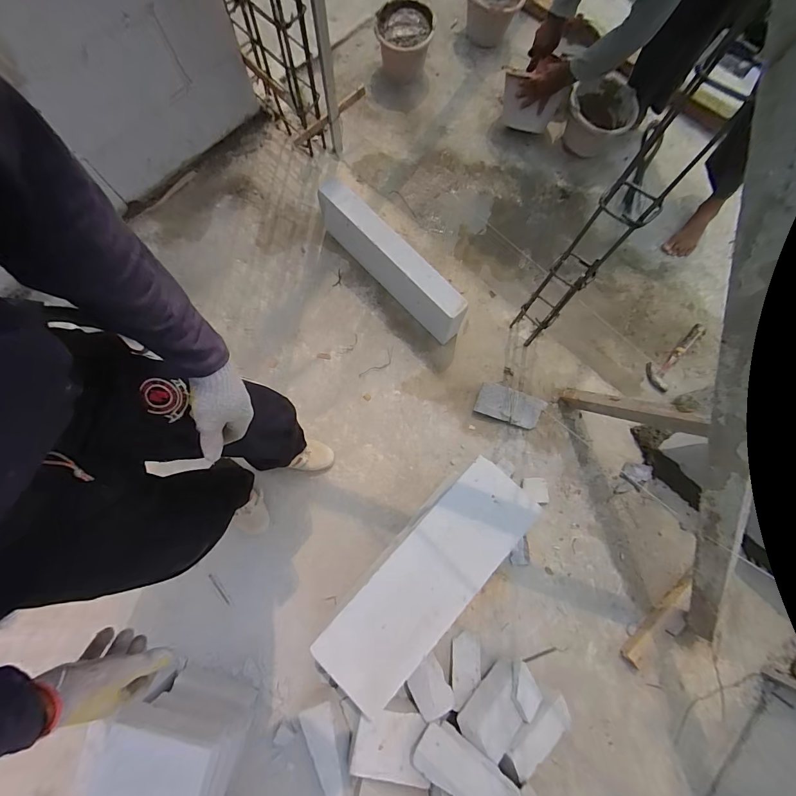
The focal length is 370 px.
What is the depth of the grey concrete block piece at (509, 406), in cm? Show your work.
Edges: (477, 395), (540, 416)
Real size ≈ 20.8 cm
Size in the image = sqrt((540 - 477)^2 + (416 - 395)^2) = 66 px
Distance = focal length * real size / size in the image = 370 * 20.8 / 66 = 116.6 cm
